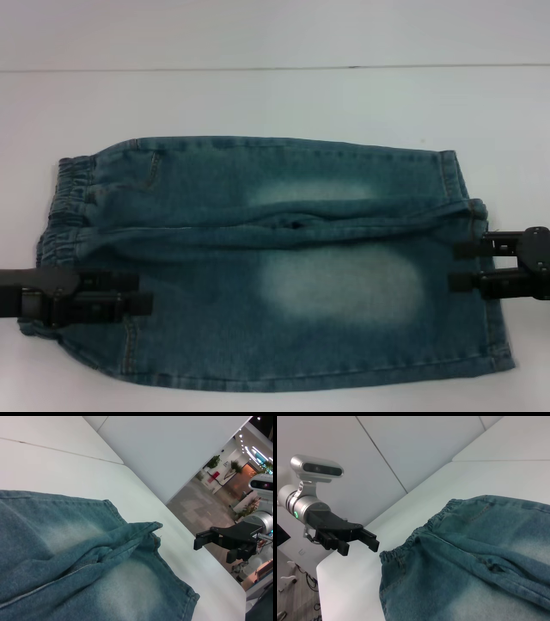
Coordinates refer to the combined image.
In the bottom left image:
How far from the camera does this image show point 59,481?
498 millimetres

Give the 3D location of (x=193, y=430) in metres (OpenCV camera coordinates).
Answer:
(0.193, -0.289, 0.845)

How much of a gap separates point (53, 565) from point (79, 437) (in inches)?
23.63

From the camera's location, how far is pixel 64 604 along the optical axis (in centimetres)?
26.6

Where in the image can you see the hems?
(179,587)

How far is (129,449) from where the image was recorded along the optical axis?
94.6 centimetres

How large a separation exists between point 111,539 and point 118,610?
11.3cm

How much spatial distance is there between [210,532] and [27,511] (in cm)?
32.7

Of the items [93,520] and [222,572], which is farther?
[222,572]

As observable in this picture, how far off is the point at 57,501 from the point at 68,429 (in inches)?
16.34

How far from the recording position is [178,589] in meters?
0.497

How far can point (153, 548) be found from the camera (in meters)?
0.524

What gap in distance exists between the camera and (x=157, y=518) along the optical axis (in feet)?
2.396

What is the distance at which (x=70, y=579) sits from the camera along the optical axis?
280mm

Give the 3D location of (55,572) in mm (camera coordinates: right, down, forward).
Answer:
(-82, 56, 275)

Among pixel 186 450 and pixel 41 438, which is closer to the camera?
pixel 41 438

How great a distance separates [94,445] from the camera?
0.835m

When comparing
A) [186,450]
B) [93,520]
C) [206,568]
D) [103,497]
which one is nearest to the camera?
[93,520]
